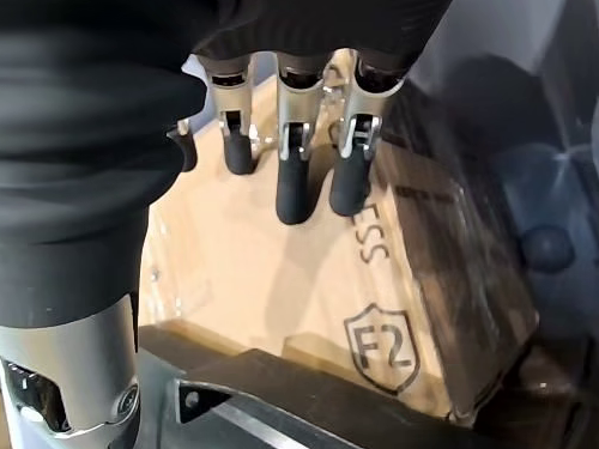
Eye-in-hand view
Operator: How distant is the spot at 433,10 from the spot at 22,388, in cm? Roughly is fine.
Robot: 11 centimeters
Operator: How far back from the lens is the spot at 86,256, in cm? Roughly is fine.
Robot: 6 centimeters
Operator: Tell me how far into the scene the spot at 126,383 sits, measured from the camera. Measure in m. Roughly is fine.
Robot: 0.08 meters
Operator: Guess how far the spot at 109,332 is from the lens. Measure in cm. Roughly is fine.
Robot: 7 centimeters
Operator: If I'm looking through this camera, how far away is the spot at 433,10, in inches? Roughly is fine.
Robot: 3 inches
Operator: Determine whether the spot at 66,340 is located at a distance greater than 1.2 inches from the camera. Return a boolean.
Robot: true
